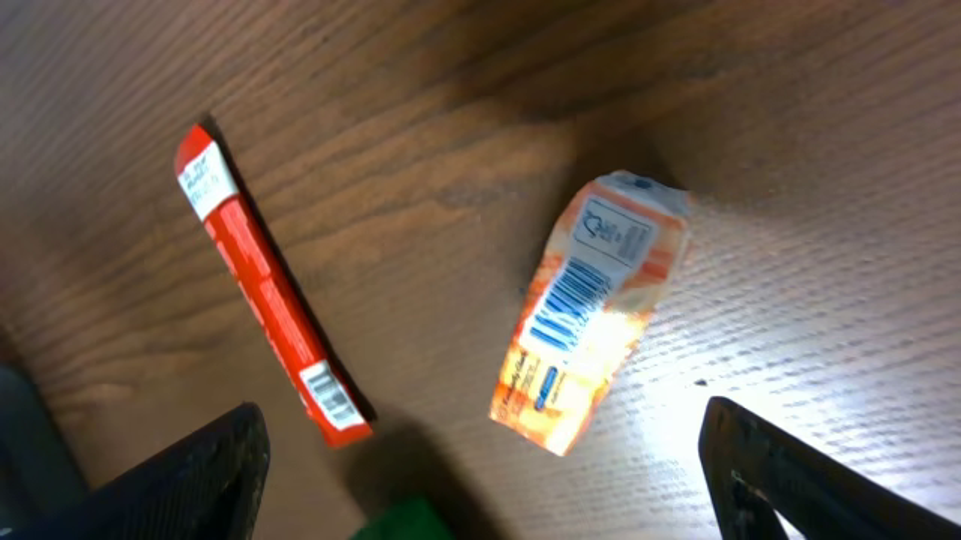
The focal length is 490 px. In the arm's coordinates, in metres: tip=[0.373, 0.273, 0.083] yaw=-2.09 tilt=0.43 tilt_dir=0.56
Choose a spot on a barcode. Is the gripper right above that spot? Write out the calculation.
Barcode: at (578, 291)
Spot straight below the gripper: (532, 367)
Error right in the picture ≈ 0.012 m
Error up in the picture ≈ 0.023 m
Picture right, in the arm's axes = (cos(yaw), sin(yaw)) = (cos(-2.09), sin(-2.09)) = (-0.496, -0.868)
Picture up, in the arm's axes = (-sin(yaw), cos(yaw)) = (0.868, -0.496)
Move = error right × picture right + error up × picture up = 0.012 × (-0.496, -0.868) + 0.023 × (0.868, -0.496) = (0.014, -0.022) m
New position = tip + move = (0.373, 0.273) + (0.014, -0.022) = (0.387, 0.251) m
Distance to move = √(0.014² + (-0.022)²) = 0.026 m
Lined up (within 0.02 m)? 0.026 ≥ 0.02, so no
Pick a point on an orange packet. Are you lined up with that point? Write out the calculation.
Orange packet: at (619, 239)
Spot straight below the gripper: (532, 367)
Error right in the picture ≈ 0.020 m
Error up in the picture ≈ 0.037 m
Picture right, in the arm's axes = (cos(yaw), sin(yaw)) = (cos(-2.09), sin(-2.09)) = (-0.496, -0.868)
Picture up, in the arm's axes = (-sin(yaw), cos(yaw)) = (0.868, -0.496)
Move = error right × picture right + error up × picture up = 0.020 × (-0.496, -0.868) + 0.037 × (0.868, -0.496) = (0.022, -0.036) m
New position = tip + move = (0.373, 0.273) + (0.022, -0.036) = (0.395, 0.237) m
Distance to move = √(0.022² + (-0.036)²) = 0.042 m
Lined up (within 0.02 m)? 0.042 ≥ 0.02, so no
